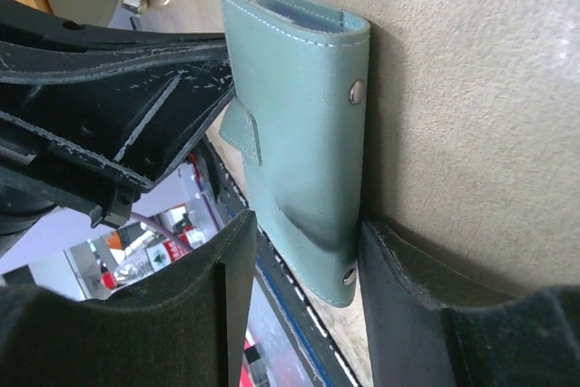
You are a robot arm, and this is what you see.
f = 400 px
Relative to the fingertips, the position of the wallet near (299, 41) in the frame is higher.
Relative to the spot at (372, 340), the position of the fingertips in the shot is higher.
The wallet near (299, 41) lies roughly 2.7 in from the fingertips.
